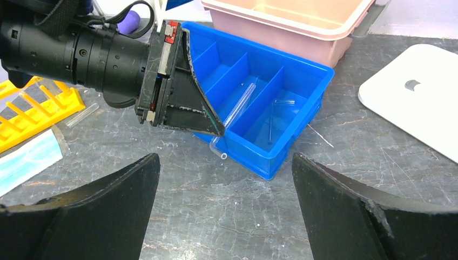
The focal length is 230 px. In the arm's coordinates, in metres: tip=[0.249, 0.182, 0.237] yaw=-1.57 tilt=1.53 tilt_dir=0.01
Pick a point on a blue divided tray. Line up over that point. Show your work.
Blue divided tray: at (241, 62)
Spot straight below the gripper: (250, 237)
Gap right in the image ≈ 0.002 m
Gap up in the image ≈ 0.310 m
Image right, in the arm's axes = (cos(yaw), sin(yaw)) = (cos(-1.57), sin(-1.57)) = (0.001, -1.000)
Image up, in the arm's axes = (-sin(yaw), cos(yaw)) = (1.000, 0.001)
Move = gap right × image right + gap up × image up = 0.002 × (0.001, -1.000) + 0.310 × (1.000, 0.001) = (0.310, -0.002) m
Target = tip + move = (0.249, 0.182) + (0.310, -0.002) = (0.559, 0.180) m
Length of the move = √(0.310² + (-0.002)²) = 0.310 m
Lined up to begin with (within 0.02 m)? 0.310 ≥ 0.02, so no
